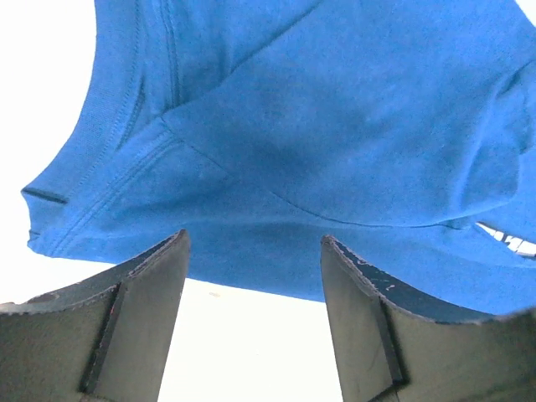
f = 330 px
Tell me how much farther the gripper must advance to line up with the navy cloth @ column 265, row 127. (in centimeters) Number only. Answer: 6.5
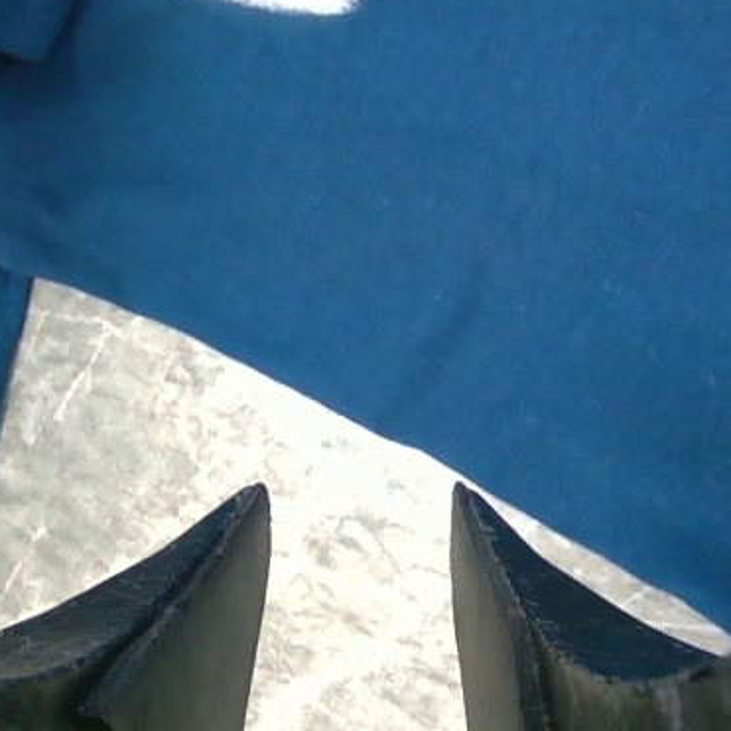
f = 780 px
Tell me how much farther the gripper must advance to line up with the navy cloth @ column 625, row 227. (in centimeters) Number only. Answer: 9.7
